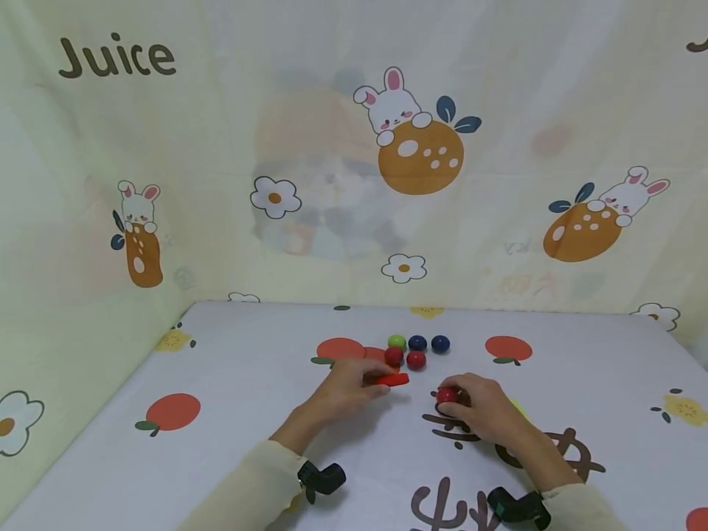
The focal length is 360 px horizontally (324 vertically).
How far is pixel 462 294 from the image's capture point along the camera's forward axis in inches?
30.05

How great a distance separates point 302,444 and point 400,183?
450 millimetres

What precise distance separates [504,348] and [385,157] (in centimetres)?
44.3

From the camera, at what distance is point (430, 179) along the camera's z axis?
58.9 cm

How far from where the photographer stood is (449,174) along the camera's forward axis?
22.82 inches

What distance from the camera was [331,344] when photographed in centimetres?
69.8

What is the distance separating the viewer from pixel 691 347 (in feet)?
2.481

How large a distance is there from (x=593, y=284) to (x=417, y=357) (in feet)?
1.337

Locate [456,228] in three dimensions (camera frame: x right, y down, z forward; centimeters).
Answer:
(18.6, -7.6, 65.4)

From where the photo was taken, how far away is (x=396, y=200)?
0.626 meters

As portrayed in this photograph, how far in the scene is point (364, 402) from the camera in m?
0.499

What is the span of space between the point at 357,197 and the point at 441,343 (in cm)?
33.6

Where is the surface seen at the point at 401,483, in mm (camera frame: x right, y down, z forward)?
(61, 313, 465)

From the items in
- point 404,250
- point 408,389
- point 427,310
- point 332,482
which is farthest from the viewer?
point 427,310

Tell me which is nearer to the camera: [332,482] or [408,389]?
[332,482]

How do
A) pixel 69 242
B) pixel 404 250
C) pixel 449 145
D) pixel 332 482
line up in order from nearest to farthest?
pixel 332 482 < pixel 69 242 < pixel 449 145 < pixel 404 250

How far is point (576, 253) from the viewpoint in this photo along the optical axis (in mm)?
678

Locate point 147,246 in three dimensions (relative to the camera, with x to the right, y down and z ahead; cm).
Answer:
(-37.9, -3.8, 67.4)

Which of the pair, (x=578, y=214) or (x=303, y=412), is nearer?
(x=303, y=412)

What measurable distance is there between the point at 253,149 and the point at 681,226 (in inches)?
29.83

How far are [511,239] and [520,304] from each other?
0.196 m

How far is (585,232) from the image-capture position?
0.652 metres

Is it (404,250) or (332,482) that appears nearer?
(332,482)
